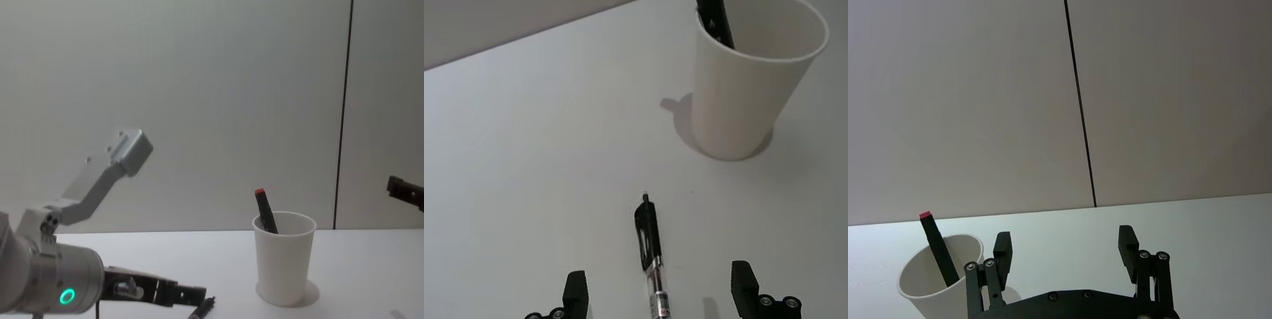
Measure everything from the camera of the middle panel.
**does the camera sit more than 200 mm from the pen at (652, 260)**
Yes.

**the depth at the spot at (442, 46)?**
36.5 cm.

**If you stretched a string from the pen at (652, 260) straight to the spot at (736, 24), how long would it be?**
18.6 cm.

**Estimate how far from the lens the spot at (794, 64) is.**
20.7 cm.

